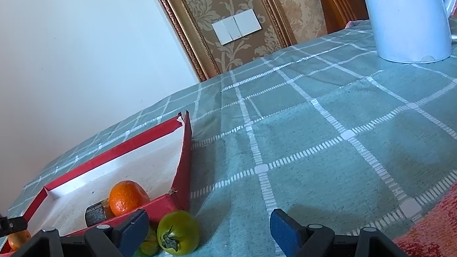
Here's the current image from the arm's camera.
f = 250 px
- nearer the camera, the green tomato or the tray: the green tomato
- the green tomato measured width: 3.1 centimeters
